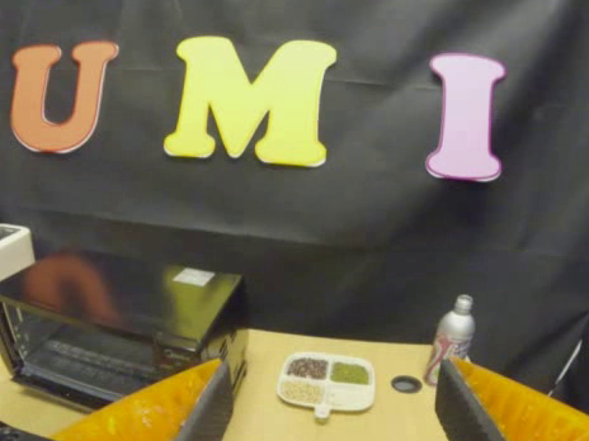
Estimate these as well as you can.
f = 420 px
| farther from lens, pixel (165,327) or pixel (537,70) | Pixel (537,70) |
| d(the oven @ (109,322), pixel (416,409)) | 47.6 cm |
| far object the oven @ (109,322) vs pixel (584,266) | Pixel (584,266) |
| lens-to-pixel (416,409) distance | 56.0 cm |
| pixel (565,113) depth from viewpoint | 69.3 cm |
